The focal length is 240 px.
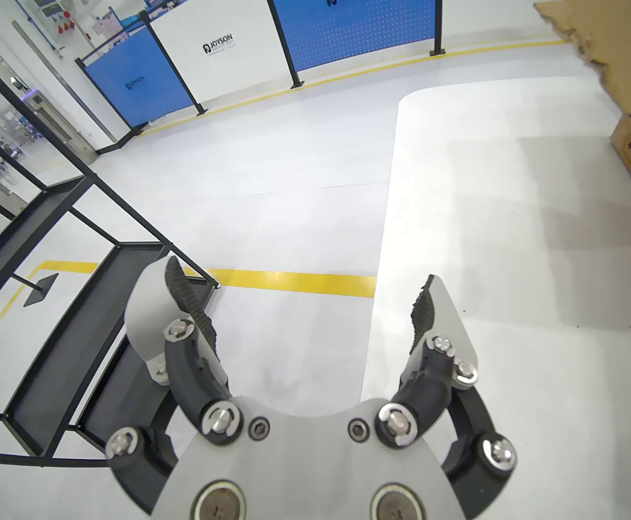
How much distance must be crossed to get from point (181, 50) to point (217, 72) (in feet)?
1.43

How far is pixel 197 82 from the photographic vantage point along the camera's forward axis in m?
2.65

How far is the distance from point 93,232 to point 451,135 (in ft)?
8.51

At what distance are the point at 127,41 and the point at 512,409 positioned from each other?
409.7 cm

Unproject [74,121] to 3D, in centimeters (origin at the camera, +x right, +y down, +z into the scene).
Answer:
(-323.0, -200.1, 301.3)

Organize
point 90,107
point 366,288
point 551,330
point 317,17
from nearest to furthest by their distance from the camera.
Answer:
point 551,330, point 366,288, point 317,17, point 90,107

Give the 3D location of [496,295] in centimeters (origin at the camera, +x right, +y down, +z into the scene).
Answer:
(18.2, 2.9, 21.8)

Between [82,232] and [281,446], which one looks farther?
[82,232]

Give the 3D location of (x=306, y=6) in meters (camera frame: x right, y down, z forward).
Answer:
(0.011, -2.293, 1.938)

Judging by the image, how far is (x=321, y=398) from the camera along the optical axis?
779 mm

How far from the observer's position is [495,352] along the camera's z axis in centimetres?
19.3

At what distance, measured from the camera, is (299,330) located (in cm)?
93.7

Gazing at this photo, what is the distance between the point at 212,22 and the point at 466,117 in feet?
9.99

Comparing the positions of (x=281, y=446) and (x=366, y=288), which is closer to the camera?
(x=281, y=446)

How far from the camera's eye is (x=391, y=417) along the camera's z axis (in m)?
0.06

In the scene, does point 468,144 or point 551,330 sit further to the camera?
point 468,144

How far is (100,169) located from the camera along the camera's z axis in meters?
2.90

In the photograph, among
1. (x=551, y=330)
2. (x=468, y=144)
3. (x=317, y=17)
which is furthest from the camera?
(x=317, y=17)

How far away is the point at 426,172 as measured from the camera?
0.33 meters

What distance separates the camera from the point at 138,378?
91.7 centimetres

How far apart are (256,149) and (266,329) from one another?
151.1 cm

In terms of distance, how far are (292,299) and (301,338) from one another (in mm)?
177

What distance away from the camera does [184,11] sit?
2106 millimetres
